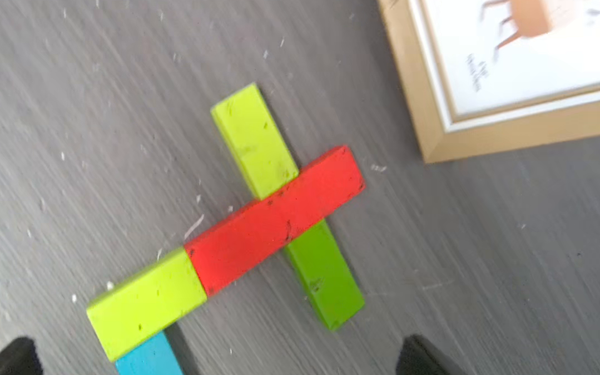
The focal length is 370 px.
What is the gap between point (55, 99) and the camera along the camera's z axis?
0.601 ft

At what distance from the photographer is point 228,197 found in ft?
0.756

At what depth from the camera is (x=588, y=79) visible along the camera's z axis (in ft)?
0.780

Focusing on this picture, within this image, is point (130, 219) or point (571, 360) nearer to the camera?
point (130, 219)

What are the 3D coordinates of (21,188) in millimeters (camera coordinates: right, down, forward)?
(-150, 1, 179)

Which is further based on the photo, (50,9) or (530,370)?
(530,370)

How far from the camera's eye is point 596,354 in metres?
0.369

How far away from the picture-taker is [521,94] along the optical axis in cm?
25.2

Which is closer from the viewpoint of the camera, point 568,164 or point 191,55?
point 191,55

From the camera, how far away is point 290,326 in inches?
9.90

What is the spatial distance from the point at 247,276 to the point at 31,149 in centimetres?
14.4

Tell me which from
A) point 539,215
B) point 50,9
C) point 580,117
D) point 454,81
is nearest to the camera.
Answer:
point 50,9

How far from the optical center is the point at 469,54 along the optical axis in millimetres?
256

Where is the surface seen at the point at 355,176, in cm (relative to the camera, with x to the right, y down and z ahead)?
(3.2, -0.8, 25.1)

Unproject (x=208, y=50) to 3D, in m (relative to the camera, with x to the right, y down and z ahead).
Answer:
(-0.057, -0.080, 0.220)

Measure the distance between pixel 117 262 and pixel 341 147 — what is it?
5.95 inches

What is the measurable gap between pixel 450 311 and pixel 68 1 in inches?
12.51

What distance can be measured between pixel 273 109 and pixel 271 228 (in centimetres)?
7.1

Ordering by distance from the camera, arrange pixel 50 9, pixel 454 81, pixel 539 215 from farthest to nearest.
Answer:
pixel 539 215, pixel 454 81, pixel 50 9

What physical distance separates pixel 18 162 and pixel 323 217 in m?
0.179

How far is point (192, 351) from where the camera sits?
225 mm

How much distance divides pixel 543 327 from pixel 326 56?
0.259m

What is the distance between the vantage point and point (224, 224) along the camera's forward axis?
0.709 feet
